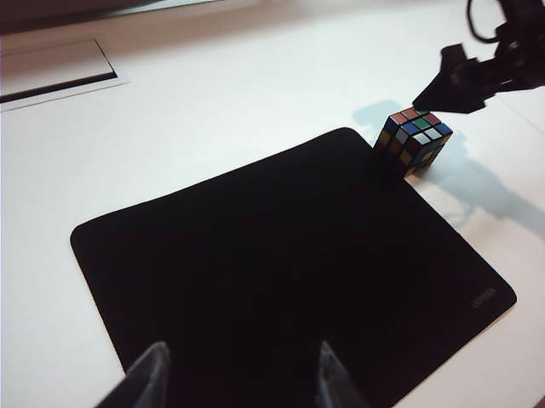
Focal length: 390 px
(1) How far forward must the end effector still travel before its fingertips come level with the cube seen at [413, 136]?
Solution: Approximately 36.4 centimeters.
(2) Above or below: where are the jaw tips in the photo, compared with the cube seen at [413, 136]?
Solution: The jaw tips appear below the cube seen at [413, 136] in the photo.
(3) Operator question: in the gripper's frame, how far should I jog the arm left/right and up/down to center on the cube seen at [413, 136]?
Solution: It's 15.9 centimeters right and 6.7 centimeters down in the gripper's frame.
